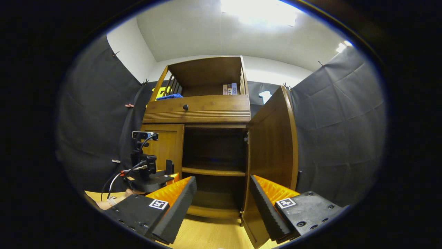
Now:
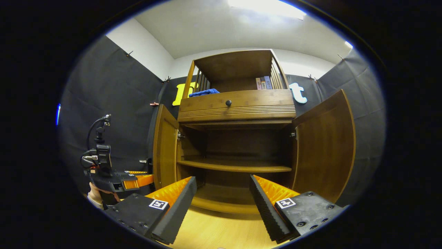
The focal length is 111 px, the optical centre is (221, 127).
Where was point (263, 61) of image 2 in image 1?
[232, 68]
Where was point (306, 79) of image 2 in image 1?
[280, 87]
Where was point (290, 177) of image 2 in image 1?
[245, 182]
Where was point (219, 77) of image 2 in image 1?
[191, 83]
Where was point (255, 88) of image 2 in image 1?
[220, 94]
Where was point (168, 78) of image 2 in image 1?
[146, 81]
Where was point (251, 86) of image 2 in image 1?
[218, 92]
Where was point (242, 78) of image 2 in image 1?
[213, 84]
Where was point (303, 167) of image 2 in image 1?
[253, 171]
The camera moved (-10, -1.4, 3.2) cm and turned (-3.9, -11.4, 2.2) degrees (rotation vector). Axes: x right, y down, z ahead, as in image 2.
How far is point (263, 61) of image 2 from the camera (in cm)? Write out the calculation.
In image 1: (232, 68)
Lens distortion: too large to triangulate
Depth by eye ≈ 66.5 cm
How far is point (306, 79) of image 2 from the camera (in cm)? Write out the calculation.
In image 1: (280, 87)
Lens distortion: too large to triangulate
Depth by eye ≈ 93.0 cm
